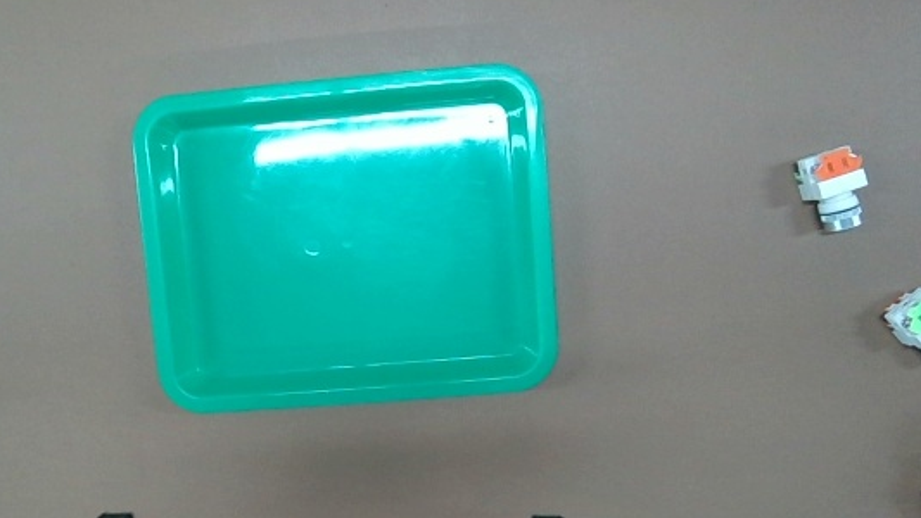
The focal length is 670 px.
the green tray width, estimated:
33 cm
